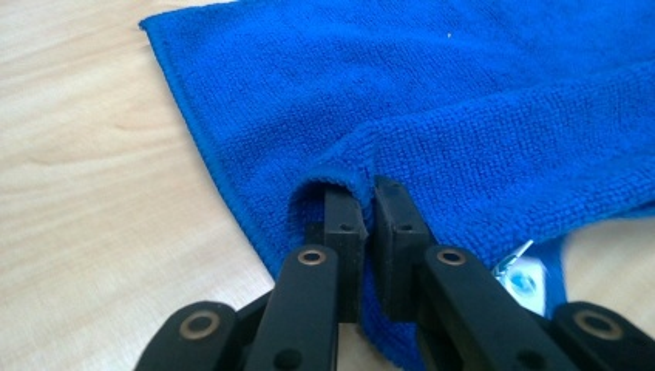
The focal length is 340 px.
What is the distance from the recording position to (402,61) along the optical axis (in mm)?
143

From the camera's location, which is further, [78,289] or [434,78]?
[434,78]

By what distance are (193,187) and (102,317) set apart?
0.048 m

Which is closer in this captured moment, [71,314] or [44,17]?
[71,314]

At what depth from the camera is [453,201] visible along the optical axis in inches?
4.03

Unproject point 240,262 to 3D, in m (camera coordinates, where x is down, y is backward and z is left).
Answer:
(0.024, -0.106, 0.028)

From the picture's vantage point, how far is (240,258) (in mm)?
106

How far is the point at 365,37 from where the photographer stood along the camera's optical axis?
149mm

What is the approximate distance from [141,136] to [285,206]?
72 millimetres

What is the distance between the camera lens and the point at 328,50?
14.3 cm

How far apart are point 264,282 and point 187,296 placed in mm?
25

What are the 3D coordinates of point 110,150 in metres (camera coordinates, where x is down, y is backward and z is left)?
(-0.013, -0.125, 0.082)

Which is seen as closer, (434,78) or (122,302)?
(122,302)

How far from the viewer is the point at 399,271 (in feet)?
0.249

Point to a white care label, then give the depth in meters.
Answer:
(521, 277), 0.093 meters

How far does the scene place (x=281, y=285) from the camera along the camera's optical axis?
0.062 meters

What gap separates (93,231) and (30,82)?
7.9 centimetres

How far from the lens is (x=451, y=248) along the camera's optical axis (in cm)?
7.3
